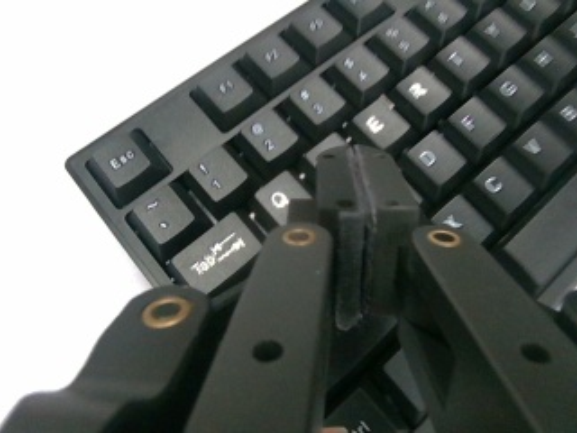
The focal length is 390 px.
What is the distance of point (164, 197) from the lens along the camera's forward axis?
114 millimetres

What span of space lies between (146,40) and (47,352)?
11.6 centimetres

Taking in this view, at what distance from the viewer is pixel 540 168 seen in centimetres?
11.1

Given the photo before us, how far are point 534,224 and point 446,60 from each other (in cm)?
5.9

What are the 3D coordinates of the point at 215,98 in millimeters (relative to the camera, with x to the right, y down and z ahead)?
(-22, -37, 123)

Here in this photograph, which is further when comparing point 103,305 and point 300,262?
point 103,305

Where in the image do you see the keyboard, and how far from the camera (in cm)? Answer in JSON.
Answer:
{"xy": [482, 109], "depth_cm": 11.7}

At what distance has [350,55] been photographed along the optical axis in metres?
0.125

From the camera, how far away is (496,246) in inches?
4.29

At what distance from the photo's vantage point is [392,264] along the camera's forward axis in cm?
8.2

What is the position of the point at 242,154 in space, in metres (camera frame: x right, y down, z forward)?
(-0.014, -0.019, 0.120)

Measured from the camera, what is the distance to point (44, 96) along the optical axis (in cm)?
15.1

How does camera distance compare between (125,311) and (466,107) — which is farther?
(466,107)

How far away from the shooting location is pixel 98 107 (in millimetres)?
148

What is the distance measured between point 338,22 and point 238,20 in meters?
0.046

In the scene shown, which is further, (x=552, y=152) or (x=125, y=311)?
(x=552, y=152)

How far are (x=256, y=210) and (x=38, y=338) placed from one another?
0.250 feet

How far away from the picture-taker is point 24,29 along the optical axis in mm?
162
